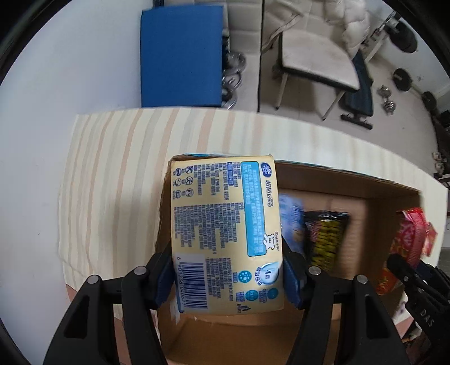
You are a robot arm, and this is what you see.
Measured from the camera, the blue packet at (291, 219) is 20 centimetres away.
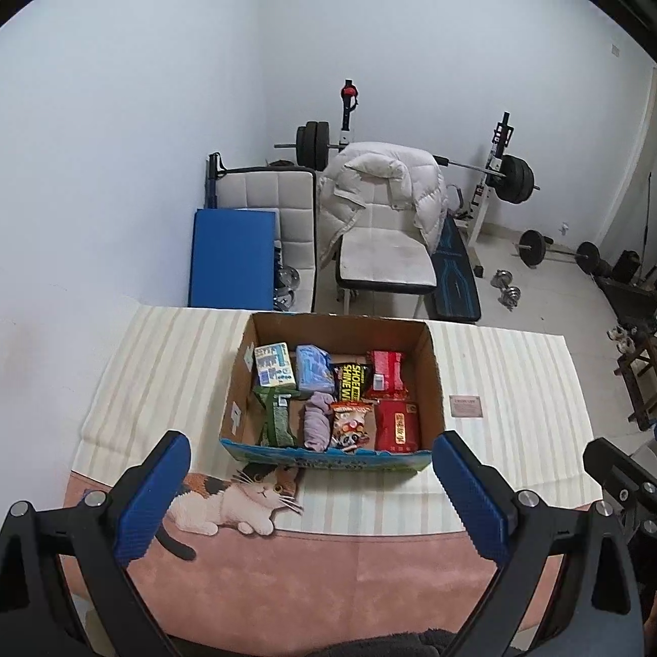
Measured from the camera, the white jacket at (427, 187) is 116 centimetres away.
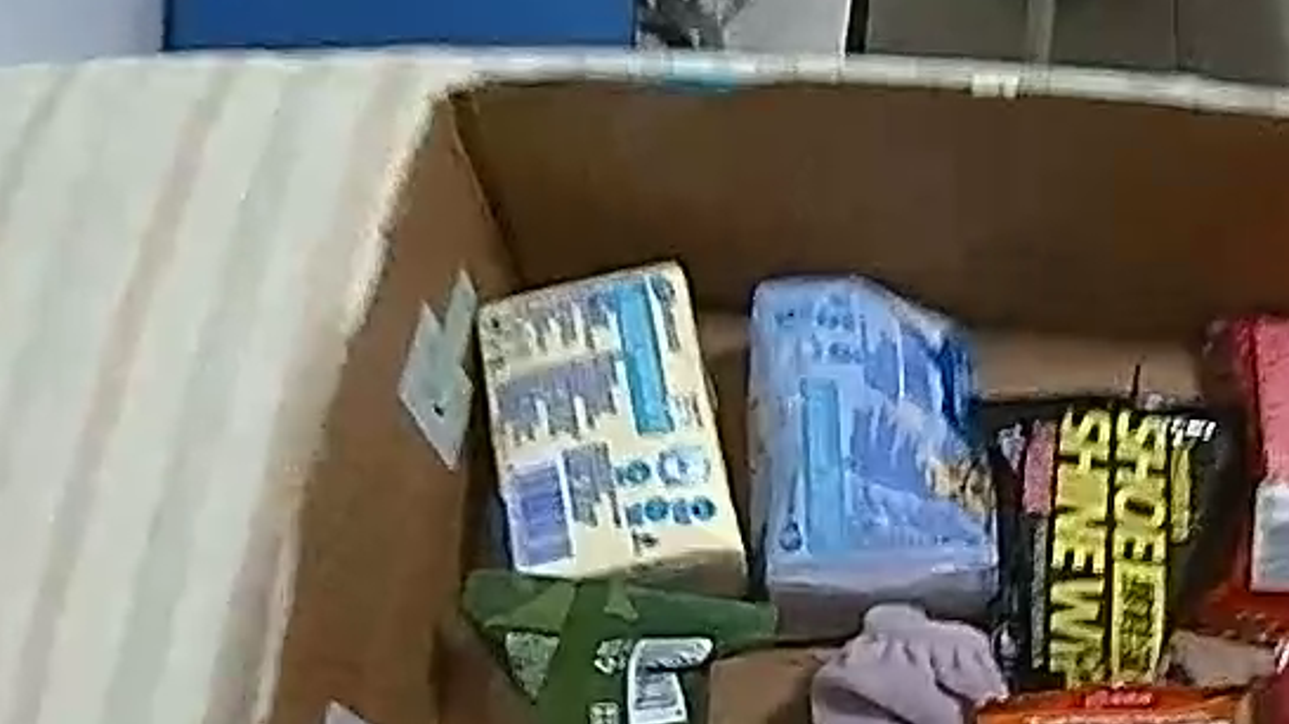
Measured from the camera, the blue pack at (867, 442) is 39 centimetres away.
